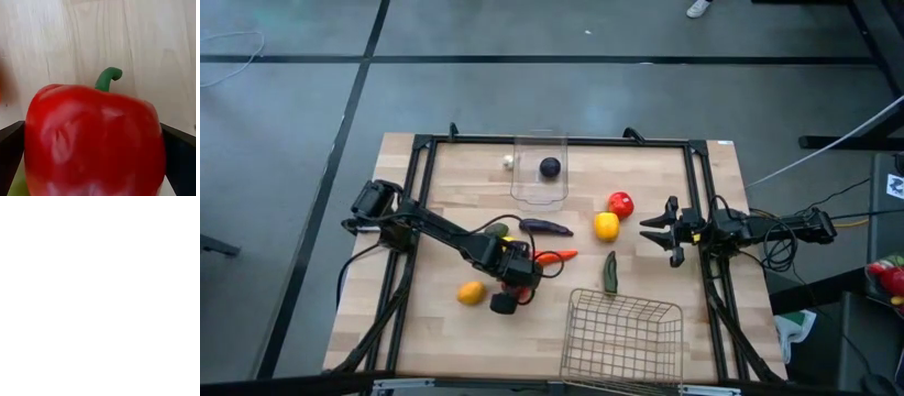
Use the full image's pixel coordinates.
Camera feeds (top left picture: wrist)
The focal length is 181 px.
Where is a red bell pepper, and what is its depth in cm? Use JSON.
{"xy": [94, 141], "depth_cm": 7.2}
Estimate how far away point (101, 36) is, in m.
0.14
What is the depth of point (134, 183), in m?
0.07
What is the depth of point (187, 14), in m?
0.14
